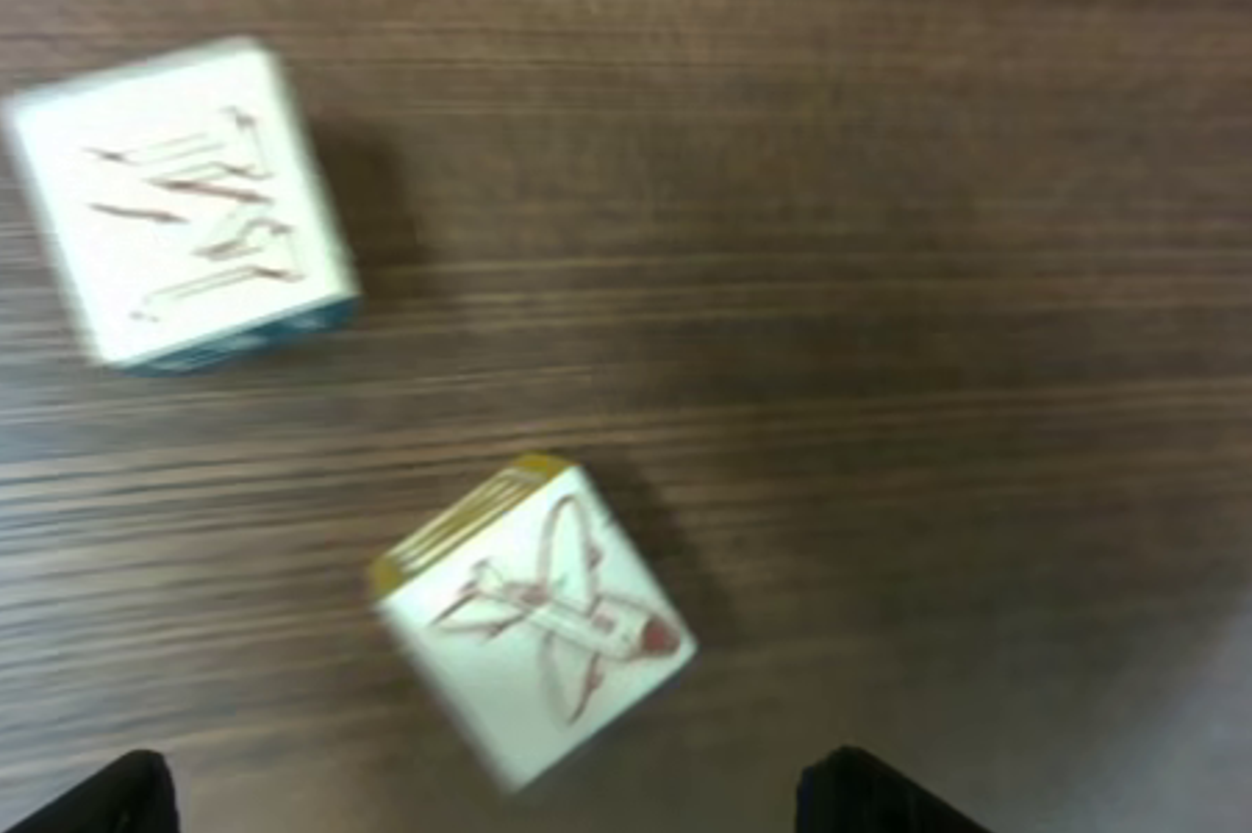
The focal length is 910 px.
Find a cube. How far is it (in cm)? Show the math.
Location: (165, 167)
Opposite edges: (52, 252), (312, 163)
Apparent span = √((312 - 52)² + (252 - 163)²) = 275 px
Actual span ≈ 3.1 cm
Depth = focal length · actual span / apparent span = 910 · 3.1 / 275 = 10.3 cm
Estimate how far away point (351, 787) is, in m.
0.141
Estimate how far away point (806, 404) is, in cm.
15.2
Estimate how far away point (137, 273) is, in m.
0.103
